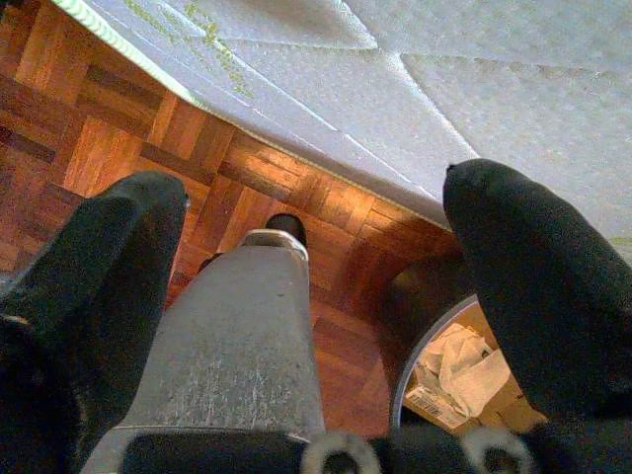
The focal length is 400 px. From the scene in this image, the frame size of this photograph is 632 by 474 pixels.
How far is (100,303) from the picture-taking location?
0.060 m

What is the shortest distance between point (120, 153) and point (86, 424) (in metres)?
0.647

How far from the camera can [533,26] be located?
8.9 centimetres

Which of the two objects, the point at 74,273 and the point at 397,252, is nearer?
the point at 74,273

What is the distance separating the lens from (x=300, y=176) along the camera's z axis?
0.630m

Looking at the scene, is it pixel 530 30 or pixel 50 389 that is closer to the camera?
pixel 50 389

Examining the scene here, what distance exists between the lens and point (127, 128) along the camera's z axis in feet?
2.040

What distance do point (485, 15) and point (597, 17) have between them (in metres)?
0.023

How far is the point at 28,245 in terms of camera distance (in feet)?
2.144

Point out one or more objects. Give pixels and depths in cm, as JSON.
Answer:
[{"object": "quilted green mattress", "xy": [443, 78], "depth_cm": 13.2}, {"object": "round bin", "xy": [408, 347], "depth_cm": 40.2}]

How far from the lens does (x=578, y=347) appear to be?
6.1cm

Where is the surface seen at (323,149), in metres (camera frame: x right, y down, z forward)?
(0.007, -0.083, 0.400)

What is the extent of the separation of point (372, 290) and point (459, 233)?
1.867ft

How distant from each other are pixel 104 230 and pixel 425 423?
52.7 cm

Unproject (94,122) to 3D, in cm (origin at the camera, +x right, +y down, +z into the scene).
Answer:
(-34.7, -17.2, 62.2)

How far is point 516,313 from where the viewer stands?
75 mm

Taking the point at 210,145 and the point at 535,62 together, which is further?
the point at 210,145

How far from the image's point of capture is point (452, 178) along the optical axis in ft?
0.342
